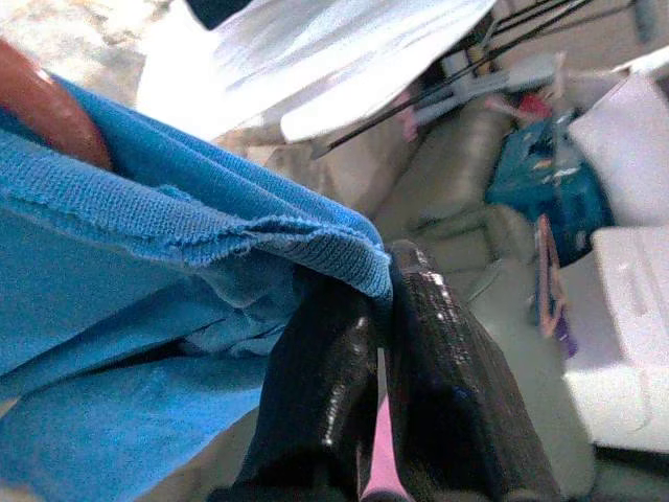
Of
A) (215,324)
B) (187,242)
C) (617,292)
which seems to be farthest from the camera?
(617,292)

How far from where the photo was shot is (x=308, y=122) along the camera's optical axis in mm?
646

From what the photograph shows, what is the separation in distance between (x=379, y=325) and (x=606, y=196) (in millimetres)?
1162

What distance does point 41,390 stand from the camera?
5.15 inches

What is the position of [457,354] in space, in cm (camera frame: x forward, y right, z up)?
(6.1, 1.8, -1.5)

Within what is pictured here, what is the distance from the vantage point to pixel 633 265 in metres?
0.902

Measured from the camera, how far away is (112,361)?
0.405 feet

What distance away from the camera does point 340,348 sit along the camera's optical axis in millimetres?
62

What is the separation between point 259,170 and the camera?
0.301 ft

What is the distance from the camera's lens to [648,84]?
1.042 metres

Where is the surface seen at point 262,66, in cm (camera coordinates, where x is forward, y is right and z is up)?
(64.6, -11.1, 27.9)

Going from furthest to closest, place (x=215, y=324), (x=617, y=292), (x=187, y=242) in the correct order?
(x=617, y=292) → (x=215, y=324) → (x=187, y=242)

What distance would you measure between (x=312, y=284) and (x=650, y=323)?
0.993 m

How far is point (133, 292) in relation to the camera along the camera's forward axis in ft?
0.367

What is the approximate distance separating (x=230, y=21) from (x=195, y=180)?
0.698 metres

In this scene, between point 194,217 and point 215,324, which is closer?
point 194,217

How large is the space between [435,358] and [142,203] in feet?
0.160

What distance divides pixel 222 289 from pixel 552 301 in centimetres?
92.4

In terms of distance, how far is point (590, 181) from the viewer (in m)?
0.994

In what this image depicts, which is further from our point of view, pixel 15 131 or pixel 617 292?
pixel 617 292

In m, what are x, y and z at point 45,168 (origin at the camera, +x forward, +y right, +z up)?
(0.063, -0.043, 0.012)

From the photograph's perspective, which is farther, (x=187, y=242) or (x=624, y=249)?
(x=624, y=249)

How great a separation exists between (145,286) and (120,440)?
48 millimetres
